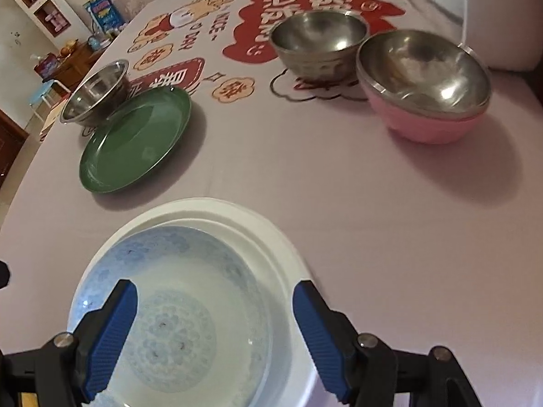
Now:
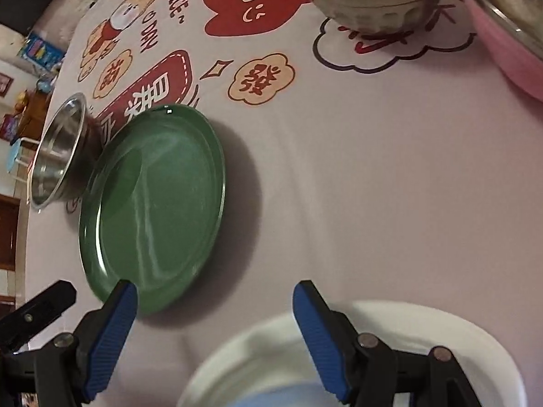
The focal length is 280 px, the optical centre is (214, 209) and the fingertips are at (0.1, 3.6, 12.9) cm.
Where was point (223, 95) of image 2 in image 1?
[209, 93]
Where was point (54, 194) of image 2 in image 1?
[79, 117]
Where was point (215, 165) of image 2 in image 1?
[181, 126]
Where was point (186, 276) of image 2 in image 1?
[131, 181]
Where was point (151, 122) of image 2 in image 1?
[160, 94]
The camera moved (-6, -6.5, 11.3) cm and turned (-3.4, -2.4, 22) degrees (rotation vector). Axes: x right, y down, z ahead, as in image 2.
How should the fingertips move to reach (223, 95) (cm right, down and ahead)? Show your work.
Match in image 1: (209, 93)
Lens distortion: too large to triangulate
Depth by eye ≈ 21.6 cm
Right of the camera ≈ 0.7 cm
Down from the camera ≈ -9.4 cm
From the fingertips = (right, down, depth) - fingertips = (0.7, -9.4, 21.6) - (0.1, 3.6, 12.9) = (0.6, -13.0, 8.7) cm
Is that point where the fingertips would close? no
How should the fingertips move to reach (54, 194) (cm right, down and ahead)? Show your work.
Match in image 1: (79, 117)
Lens distortion: too large to triangulate
Depth by eye ≈ 25.8 cm
Right of the camera ≈ -16.8 cm
Down from the camera ≈ -1.6 cm
From the fingertips = (right, down, depth) - fingertips = (-16.8, -1.6, 25.8) - (0.1, 3.6, 12.9) = (-16.9, -5.2, 12.9) cm
Is that point where the fingertips would close? no
